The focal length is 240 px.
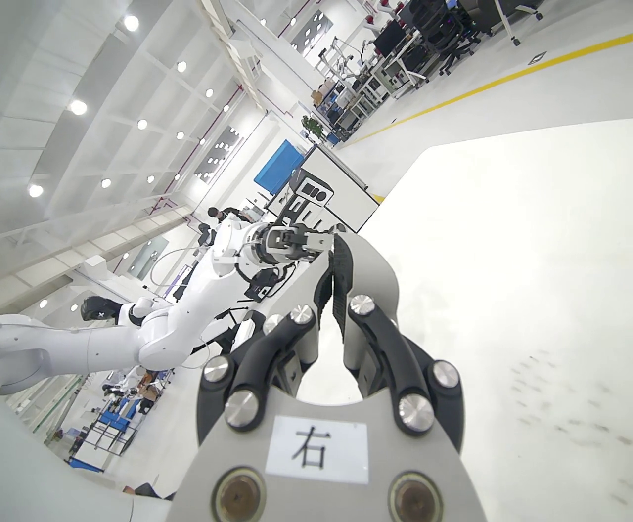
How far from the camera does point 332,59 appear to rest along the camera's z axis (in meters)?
5.476

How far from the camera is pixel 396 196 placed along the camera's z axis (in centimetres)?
58.1

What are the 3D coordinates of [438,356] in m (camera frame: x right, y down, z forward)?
(0.133, 0.120, 0.259)

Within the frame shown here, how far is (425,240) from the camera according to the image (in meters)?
0.396

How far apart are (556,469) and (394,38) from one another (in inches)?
232.00

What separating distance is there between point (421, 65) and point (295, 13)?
10.503ft

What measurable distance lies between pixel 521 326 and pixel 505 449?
103 millimetres

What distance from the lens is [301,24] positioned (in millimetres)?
5241

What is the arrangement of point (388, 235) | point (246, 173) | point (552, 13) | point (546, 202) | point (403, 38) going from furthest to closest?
1. point (246, 173)
2. point (403, 38)
3. point (552, 13)
4. point (388, 235)
5. point (546, 202)

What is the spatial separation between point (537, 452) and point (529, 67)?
2755 millimetres

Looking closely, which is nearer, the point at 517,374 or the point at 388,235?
the point at 517,374

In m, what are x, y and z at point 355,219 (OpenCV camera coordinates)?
(0.375, -0.307, 2.444)

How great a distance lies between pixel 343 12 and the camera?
5.102 meters

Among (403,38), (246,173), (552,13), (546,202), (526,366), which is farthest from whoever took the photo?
(246,173)

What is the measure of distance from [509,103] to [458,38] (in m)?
2.807

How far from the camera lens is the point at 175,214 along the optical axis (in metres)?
6.031

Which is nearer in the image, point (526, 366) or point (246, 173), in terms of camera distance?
point (526, 366)

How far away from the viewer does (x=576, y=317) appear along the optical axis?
0.178 metres

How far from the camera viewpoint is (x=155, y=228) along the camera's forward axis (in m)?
5.699

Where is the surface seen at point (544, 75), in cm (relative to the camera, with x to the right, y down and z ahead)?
(161.0, -124.4, 154.9)

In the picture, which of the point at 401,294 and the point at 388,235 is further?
the point at 388,235

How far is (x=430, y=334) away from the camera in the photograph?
0.285m

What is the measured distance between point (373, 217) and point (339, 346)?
1.112ft
